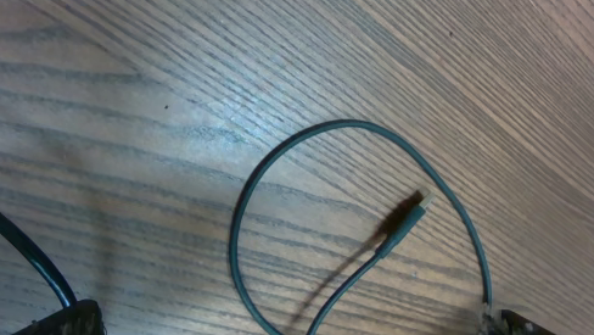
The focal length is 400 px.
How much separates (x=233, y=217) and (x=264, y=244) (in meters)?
0.023

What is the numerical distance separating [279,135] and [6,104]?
116 millimetres

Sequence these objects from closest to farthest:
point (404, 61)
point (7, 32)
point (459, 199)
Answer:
1. point (7, 32)
2. point (404, 61)
3. point (459, 199)

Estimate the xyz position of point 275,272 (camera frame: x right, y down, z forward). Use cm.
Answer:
(-1.1, 5.6, 21.0)

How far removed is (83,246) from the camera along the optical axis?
0.174 metres

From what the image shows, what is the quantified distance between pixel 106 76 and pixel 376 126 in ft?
0.449

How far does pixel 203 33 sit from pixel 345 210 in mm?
117

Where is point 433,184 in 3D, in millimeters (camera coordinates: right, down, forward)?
(85, 11, 244)

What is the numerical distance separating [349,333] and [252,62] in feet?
0.536

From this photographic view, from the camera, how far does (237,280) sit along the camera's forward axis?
20.1cm

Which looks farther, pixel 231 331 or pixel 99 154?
pixel 231 331

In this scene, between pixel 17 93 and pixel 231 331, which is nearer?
pixel 17 93

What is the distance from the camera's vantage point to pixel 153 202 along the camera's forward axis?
184 mm

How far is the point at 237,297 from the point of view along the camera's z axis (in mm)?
204

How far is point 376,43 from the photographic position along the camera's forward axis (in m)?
0.219

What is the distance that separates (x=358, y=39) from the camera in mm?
215

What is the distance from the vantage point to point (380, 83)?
0.222 metres

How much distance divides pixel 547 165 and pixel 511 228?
0.053 m

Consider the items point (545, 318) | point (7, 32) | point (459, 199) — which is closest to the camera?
point (7, 32)

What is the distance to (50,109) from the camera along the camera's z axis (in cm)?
16.5

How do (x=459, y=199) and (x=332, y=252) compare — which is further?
(x=459, y=199)

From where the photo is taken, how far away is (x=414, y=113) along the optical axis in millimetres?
233

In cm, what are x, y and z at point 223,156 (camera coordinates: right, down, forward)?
(-3.6, -0.5, 19.4)
